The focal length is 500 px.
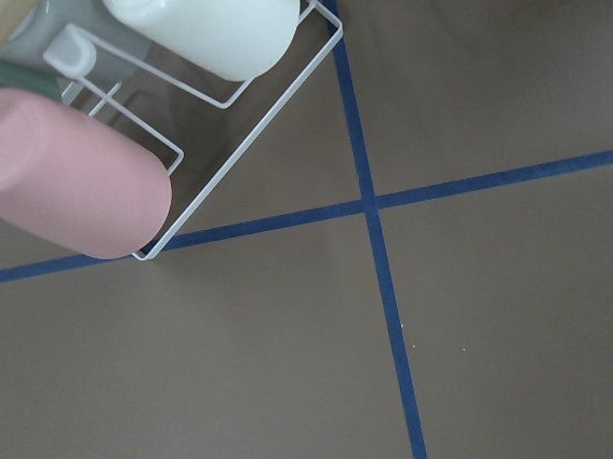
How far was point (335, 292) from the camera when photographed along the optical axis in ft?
1.188

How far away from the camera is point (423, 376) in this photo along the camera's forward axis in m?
0.356

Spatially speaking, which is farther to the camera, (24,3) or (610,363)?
(610,363)

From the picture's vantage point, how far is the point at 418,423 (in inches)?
14.03

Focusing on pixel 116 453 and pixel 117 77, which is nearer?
pixel 117 77

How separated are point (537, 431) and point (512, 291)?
0.327 ft

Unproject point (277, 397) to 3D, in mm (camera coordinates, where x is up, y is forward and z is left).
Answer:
(-123, 368, 21)

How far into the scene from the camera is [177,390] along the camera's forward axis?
0.376 meters

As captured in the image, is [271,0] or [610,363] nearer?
[271,0]

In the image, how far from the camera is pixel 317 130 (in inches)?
14.26

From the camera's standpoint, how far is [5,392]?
39.1cm

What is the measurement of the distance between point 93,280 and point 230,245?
4.27 inches

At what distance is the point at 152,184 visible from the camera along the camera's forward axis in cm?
29.8

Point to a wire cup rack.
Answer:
(149, 130)

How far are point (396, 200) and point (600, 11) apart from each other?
0.190 m

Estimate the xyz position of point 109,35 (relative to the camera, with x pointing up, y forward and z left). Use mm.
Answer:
(110, 286, 111)

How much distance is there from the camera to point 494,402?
0.350 metres

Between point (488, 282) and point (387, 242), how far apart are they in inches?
2.96
